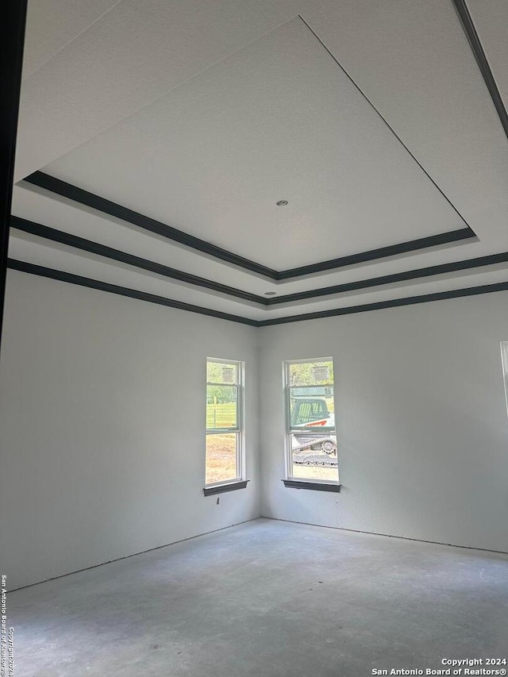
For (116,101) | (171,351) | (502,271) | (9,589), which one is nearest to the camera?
(116,101)

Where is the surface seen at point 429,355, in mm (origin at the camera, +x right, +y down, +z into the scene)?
(2098, 209, 5309)

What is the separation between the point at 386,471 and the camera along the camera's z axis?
5402 mm

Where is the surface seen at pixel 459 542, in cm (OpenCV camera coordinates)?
(225, 224, 486)

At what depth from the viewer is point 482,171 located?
9.20ft

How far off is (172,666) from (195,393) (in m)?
3.33

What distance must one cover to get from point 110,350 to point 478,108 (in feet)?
12.8

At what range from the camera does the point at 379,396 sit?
220 inches

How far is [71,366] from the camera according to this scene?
439 centimetres

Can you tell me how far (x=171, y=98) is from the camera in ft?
7.89

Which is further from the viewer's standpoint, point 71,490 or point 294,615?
point 71,490

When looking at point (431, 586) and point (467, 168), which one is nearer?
point (467, 168)

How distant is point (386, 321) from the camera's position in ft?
18.5

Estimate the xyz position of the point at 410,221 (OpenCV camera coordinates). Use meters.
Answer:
(1.40, -1.05, 3.95)

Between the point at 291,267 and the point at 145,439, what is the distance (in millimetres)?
2581

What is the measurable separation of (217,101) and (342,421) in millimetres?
4396

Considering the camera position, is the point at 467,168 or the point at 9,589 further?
the point at 9,589

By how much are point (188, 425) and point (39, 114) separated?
395 centimetres

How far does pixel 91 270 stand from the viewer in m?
4.32

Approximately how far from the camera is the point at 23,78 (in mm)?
2008

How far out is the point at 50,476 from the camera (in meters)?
4.10

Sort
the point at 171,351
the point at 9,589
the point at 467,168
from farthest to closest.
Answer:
the point at 171,351 > the point at 9,589 > the point at 467,168

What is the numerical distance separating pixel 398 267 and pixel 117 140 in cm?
315
